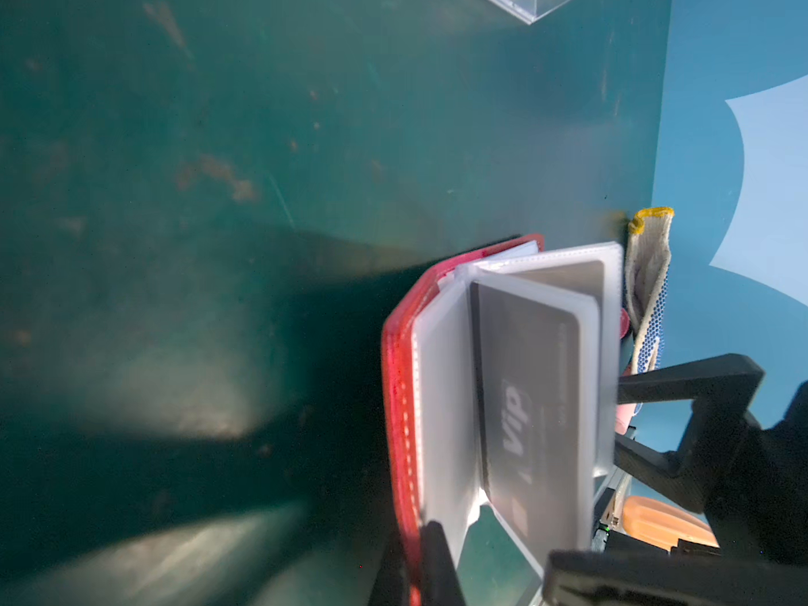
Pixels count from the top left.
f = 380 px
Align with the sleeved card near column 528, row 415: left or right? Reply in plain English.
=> Measured against the claw, the sleeved card near column 528, row 415 lies right.
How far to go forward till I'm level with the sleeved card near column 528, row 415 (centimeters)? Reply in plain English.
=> Projected onto the approach axis, the distance from the fingertips to the sleeved card near column 528, row 415 comes to 2.4 cm.
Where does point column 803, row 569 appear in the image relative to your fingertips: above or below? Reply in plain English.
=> Point column 803, row 569 appears below the fingertips in the image.
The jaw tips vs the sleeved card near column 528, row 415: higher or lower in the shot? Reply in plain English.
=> In the shot, the jaw tips appear lower than the sleeved card near column 528, row 415.
